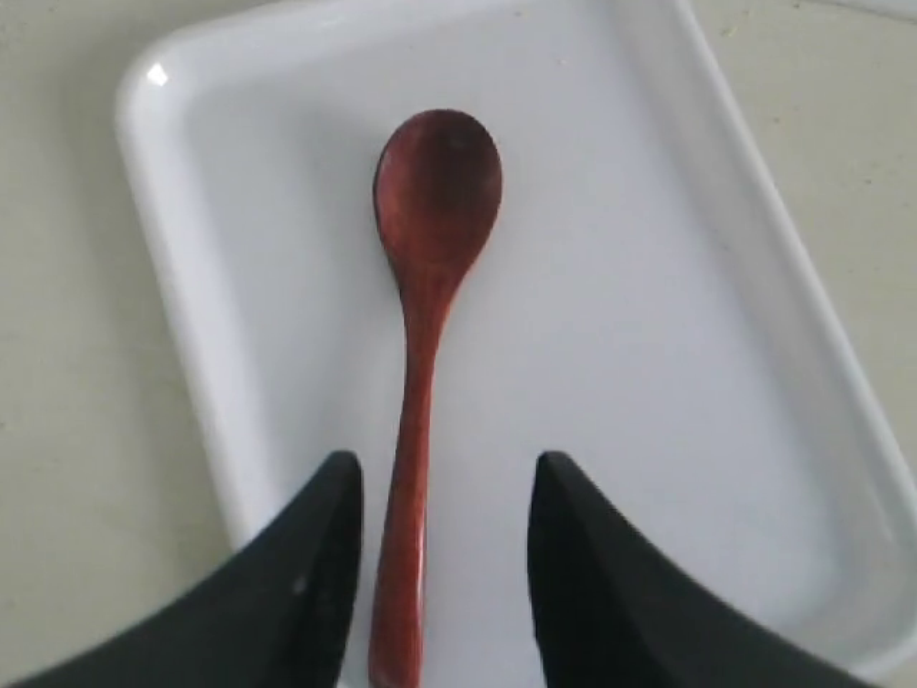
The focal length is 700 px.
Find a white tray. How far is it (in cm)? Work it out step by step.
Location: (645, 328)
Edges: (208, 443), (813, 274)
Span in pixels = √((813 − 208)² + (443 − 274)²) = 628 px
True span ≈ 19.8 cm
Distance = focal length × true span / span in pixels = 700 × 19.8 / 628 = 22.1 cm
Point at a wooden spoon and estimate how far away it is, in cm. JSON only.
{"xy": [437, 189], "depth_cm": 22.3}
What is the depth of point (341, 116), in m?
0.24
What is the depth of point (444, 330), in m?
0.23
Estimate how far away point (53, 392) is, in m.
0.22
